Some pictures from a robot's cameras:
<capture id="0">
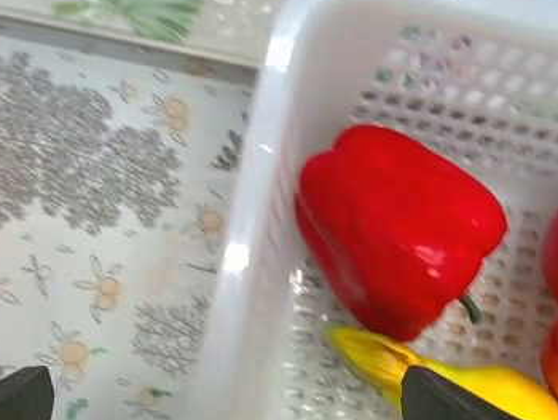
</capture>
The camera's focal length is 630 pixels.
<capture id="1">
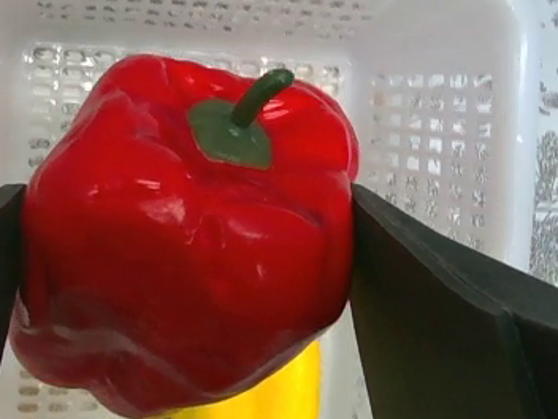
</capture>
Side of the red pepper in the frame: left.
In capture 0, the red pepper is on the right.
